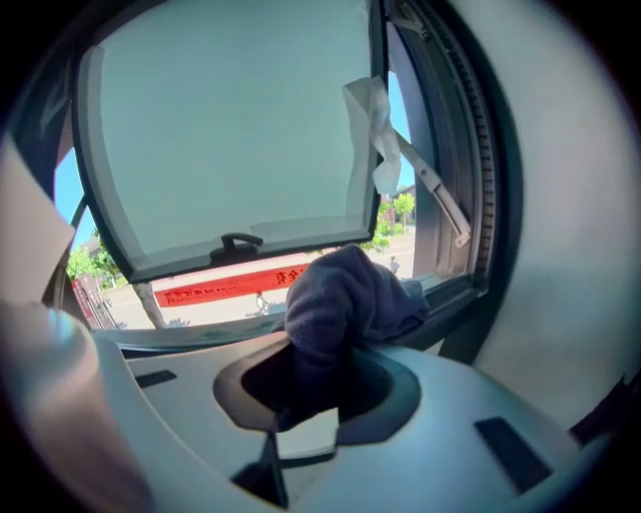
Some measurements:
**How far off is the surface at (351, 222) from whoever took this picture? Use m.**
Roughly 0.430 m from the viewpoint.

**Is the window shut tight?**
No, it's open.

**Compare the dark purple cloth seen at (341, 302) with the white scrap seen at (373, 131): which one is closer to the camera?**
The dark purple cloth, it seems.

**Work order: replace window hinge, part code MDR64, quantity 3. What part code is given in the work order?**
MDR64

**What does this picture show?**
A gripper with a bunched purple-grey cloth in front of it, beside an open window that looks out on a sunny street with trees and a red banner.

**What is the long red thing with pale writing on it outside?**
A banner

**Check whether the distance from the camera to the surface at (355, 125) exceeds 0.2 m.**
Yes

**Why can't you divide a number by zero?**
Because no number multiplied by zero can give back a number that isn't zero, and zero divided by zero has no single answer.

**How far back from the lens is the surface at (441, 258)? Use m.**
Roughly 0.260 m.

